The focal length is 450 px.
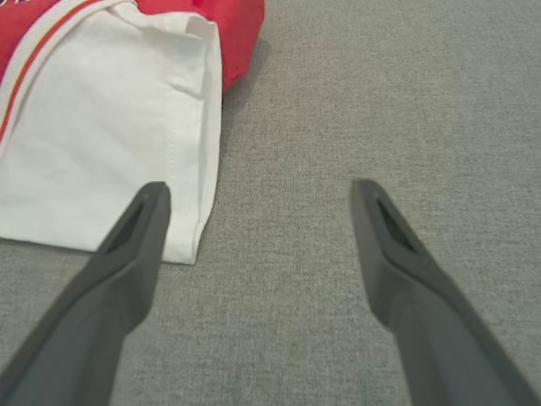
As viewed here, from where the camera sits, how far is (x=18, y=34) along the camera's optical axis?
211 mm

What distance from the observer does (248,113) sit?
0.246m

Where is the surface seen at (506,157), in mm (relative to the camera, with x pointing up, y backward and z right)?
(22, -219, 112)

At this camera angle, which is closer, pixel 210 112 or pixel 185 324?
pixel 185 324

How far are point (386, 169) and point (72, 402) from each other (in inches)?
7.09

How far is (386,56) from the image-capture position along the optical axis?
0.892 ft

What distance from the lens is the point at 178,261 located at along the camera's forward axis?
0.636ft

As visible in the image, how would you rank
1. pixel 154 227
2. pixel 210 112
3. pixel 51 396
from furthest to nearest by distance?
pixel 210 112 > pixel 154 227 > pixel 51 396

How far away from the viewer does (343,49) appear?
10.96 inches

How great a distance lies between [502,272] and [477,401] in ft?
0.442

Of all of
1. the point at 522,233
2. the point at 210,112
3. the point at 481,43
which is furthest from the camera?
the point at 481,43

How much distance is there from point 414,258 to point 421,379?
21mm

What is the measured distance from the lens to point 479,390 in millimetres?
68

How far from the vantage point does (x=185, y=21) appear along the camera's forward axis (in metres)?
0.205

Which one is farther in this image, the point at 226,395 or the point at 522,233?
the point at 522,233

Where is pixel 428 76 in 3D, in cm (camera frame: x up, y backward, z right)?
(7.2, -25.7, 9.0)

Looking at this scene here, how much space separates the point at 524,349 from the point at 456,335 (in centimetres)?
11.8

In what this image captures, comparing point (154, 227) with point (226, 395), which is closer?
point (154, 227)

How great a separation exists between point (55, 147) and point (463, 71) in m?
0.226

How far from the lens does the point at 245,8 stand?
9.49 inches

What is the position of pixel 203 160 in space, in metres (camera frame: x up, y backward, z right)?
(0.020, -0.212, -0.032)

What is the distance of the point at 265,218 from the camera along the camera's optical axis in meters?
0.205

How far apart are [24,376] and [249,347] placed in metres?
0.119
